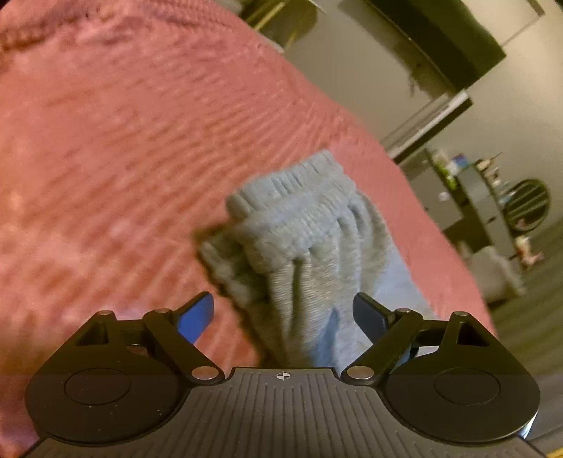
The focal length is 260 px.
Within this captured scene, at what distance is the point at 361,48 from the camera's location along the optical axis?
4.393 feet

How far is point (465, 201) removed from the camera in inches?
51.95

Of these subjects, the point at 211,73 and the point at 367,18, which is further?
the point at 367,18

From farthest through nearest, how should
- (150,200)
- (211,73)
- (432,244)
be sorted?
(432,244) → (211,73) → (150,200)

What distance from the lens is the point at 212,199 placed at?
0.22 meters

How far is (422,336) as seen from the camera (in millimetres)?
78

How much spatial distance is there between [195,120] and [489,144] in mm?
1890

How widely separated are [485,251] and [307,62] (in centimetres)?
168.3

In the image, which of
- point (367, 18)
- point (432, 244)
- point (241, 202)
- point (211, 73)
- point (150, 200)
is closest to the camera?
point (241, 202)

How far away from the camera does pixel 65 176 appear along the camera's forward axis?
5.82 inches

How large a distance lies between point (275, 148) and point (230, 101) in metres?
0.09

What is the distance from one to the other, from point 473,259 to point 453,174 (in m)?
0.56

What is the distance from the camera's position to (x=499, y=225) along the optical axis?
3.956 feet

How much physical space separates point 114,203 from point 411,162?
5.288 ft

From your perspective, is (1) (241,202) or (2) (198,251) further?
(2) (198,251)

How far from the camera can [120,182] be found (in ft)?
0.58

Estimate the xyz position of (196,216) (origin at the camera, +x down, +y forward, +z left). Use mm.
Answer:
(-13, 207, 68)

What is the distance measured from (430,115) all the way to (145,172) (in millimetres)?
1738

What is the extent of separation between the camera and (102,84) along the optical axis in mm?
199

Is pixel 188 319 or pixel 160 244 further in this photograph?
pixel 160 244

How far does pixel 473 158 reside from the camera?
4.484 ft

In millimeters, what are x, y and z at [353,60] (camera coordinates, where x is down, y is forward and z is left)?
(-1135, 1403, -488)

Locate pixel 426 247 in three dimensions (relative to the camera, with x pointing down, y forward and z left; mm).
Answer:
(24, 390, -247)
